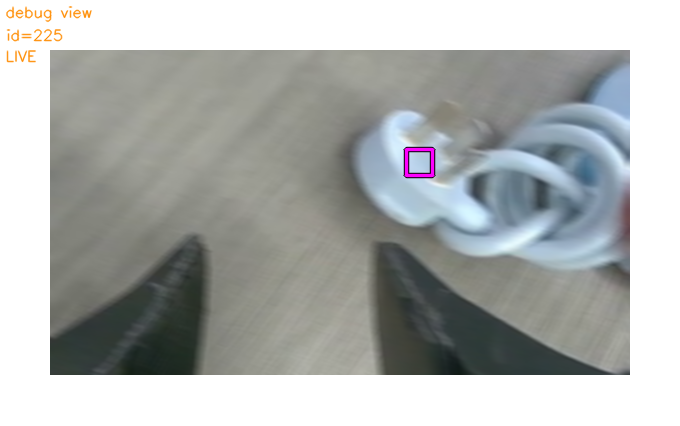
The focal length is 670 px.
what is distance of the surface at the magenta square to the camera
21.1 centimeters

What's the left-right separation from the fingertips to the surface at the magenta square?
right: 3.8 centimeters

